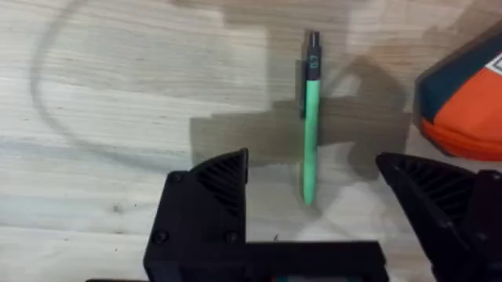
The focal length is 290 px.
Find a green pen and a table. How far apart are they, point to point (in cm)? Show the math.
Green pen: at (311, 134), depth: about 23.5 cm
Table: at (118, 117), depth: about 22.7 cm
Difference across the image: about 15.5 cm
Depth difference = 23.5 - 22.7 = 0.8 cm
Straight-line distance = sqrt(difference across the image^2 + depth difference^2) = sqrt(15.5^2 + 0.8^2) = 15.5 cm
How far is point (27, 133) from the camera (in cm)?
22.7
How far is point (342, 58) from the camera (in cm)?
22.1
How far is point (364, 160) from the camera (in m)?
0.254
